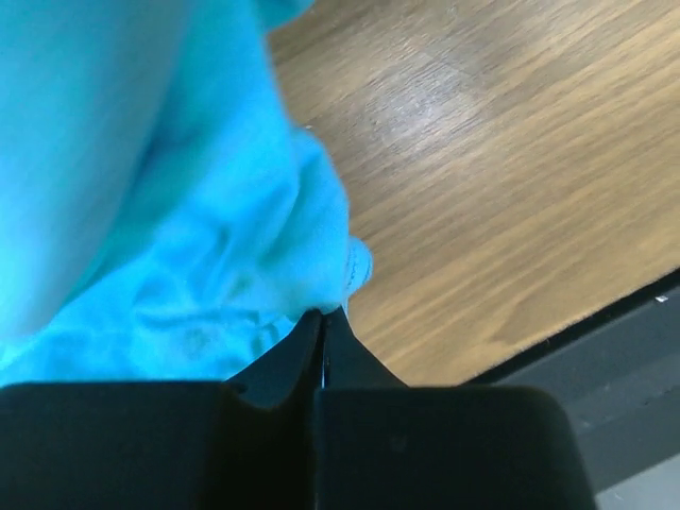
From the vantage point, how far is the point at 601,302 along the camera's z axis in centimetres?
19.2

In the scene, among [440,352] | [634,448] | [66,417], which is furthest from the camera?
[634,448]

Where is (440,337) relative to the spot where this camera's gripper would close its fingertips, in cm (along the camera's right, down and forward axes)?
(5.0, 1.6, 3.6)

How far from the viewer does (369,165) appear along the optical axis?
147mm

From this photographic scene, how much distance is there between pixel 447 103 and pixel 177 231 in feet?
0.333

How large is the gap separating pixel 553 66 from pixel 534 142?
0.085ft

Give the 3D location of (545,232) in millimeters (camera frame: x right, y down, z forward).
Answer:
(84, -12, 171)

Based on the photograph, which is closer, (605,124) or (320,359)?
(320,359)

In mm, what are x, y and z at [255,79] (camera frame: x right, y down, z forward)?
(-26, -55, 125)

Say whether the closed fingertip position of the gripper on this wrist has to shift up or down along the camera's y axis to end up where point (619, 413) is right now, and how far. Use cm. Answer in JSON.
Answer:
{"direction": "down", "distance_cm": 6.6}

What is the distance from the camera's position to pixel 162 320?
5.97 inches

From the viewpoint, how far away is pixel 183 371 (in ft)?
0.532

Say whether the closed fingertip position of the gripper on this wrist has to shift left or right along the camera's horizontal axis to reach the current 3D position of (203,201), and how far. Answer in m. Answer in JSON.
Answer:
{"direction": "left", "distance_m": 0.039}

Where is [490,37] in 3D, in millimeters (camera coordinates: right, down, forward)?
(48, -73, 135)

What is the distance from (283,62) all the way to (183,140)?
0.040 m

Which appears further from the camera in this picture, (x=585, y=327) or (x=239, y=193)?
(x=585, y=327)

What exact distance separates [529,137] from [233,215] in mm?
110

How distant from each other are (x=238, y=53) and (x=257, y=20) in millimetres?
11

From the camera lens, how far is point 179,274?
14.6 centimetres

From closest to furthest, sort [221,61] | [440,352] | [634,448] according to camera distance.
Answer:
[221,61], [440,352], [634,448]

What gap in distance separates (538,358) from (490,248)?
0.070 metres

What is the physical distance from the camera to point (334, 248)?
0.144 m

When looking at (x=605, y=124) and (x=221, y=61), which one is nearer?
(x=221, y=61)

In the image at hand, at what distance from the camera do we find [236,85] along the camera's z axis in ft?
0.411

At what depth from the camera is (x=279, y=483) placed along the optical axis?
2.33 inches

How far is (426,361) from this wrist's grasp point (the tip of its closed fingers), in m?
0.067

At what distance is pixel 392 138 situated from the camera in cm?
14.4
